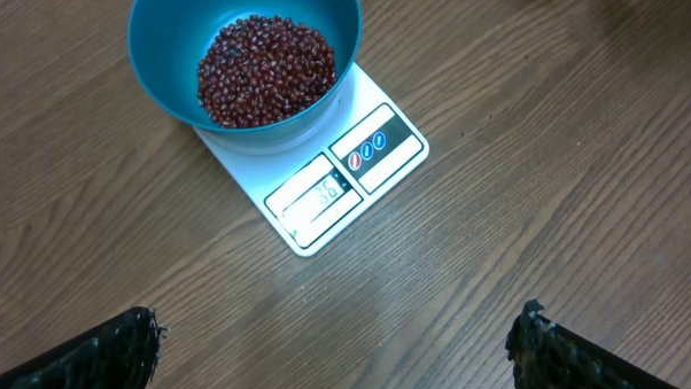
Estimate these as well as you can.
Operator: what depth is the spot at pixel <404, 85> at
Robot: 0.367 m.
Operator: Less than 0.8 m between the lens and the spot at pixel <683, 14>?
Robot: Yes.
Operator: 0.3 m: is the spot at pixel <364, 44> farther than that from the camera?
Robot: Yes.
Operator: What is the distance between the camera and the spot at pixel <645, 135>?
Robot: 0.355 m.
